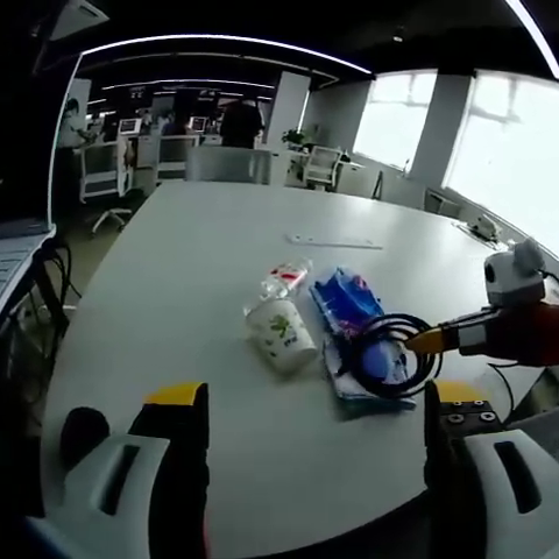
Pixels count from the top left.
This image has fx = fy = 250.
Say the depth of the white paper cup. No need to be exact. Tell me briefly.
Answer: Maybe 28 centimetres.
teleop here, will the white paper cup fit between the pads at 5 centimetres open? Write 1 for yes and 0 for no.
Answer: 0
How long is the white paper cup? No need to be exact. Answer in a sentence.
Answer: It comes to about 9 centimetres.
